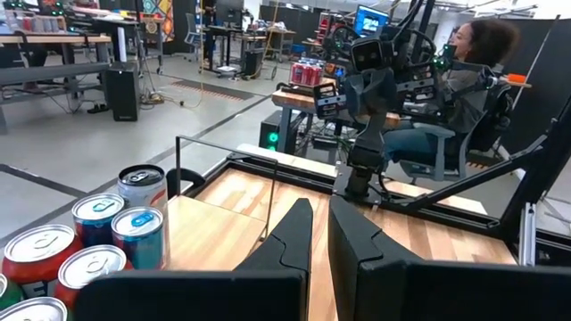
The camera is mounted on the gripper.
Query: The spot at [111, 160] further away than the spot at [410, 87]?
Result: yes
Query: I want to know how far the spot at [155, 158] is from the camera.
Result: I'd say 2.66 m.
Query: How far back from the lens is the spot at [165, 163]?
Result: That's 2.60 m.
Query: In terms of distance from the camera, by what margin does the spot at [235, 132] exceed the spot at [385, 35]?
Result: I'd say 3.01 m.
